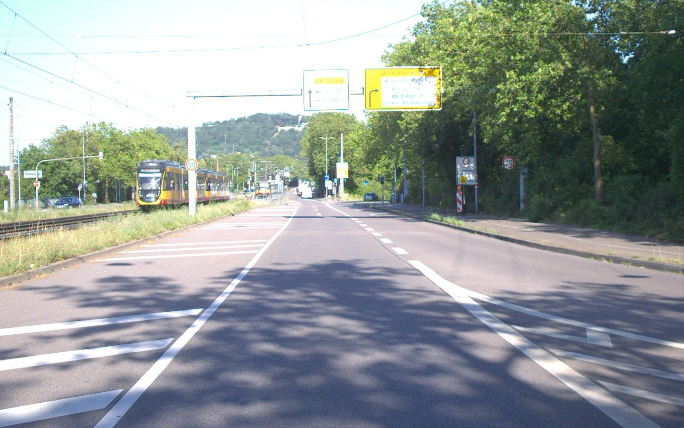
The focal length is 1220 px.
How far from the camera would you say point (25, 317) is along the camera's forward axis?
14527 millimetres

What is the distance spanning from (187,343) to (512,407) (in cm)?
452

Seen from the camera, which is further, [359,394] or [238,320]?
[238,320]

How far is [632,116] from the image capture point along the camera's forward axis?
64545mm

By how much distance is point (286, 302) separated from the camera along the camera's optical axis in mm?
16718

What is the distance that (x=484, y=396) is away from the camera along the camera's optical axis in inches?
359

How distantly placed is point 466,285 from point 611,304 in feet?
10.6

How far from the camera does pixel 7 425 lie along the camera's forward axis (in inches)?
311

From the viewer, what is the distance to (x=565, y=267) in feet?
80.2

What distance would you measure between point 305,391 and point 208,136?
49.5 metres

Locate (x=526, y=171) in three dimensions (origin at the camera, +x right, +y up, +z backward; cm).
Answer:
(942, 192, -6162)

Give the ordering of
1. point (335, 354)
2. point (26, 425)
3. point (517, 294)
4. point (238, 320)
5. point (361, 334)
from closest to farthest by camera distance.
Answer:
1. point (26, 425)
2. point (335, 354)
3. point (361, 334)
4. point (238, 320)
5. point (517, 294)

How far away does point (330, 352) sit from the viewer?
11.6m

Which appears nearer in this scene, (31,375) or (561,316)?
(31,375)

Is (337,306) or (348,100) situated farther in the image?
(348,100)

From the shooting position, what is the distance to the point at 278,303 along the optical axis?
54.6 feet

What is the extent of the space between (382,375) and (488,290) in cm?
912

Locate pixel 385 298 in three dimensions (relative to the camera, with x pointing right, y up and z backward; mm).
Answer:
(648, -1254, -17376)

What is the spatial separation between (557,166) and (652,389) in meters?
46.0

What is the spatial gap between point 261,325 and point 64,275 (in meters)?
8.20

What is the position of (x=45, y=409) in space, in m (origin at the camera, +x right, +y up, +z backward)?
(-2.04, -1.38, -8.48)

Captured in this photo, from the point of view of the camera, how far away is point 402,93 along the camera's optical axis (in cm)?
5761

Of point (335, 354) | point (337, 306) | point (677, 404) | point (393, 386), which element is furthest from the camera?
point (337, 306)
